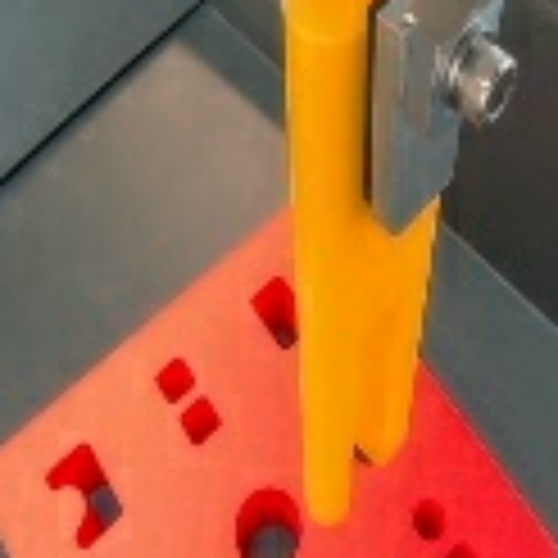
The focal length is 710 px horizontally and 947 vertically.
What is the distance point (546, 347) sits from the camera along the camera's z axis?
1.555 ft

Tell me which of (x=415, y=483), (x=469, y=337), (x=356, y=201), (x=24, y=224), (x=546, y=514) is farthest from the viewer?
(x=24, y=224)

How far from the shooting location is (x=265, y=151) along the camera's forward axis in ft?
1.790

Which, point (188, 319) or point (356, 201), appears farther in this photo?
point (188, 319)

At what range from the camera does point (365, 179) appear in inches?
5.62

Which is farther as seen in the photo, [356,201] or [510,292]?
[510,292]

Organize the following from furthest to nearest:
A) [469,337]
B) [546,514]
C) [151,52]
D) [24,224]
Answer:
1. [151,52]
2. [24,224]
3. [469,337]
4. [546,514]

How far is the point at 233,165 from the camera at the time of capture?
0.542 m

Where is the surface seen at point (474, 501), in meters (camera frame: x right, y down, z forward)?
(0.108, 0.092, 0.384)

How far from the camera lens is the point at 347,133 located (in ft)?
0.436

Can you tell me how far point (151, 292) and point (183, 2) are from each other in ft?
0.677

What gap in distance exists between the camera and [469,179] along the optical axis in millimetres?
487

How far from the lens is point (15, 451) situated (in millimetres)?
403

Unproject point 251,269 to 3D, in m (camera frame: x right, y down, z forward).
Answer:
(-0.016, -0.004, 0.446)

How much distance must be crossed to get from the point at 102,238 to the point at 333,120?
0.411 meters

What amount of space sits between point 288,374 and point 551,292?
19.3 centimetres

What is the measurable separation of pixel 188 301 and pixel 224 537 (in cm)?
11.3

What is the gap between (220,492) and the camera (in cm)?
39.1

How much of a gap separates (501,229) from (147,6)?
31.3 centimetres

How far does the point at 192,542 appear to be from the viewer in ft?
1.247

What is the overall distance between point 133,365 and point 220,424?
57mm

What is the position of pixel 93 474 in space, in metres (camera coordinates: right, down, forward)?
(-0.108, 0.086, 0.424)
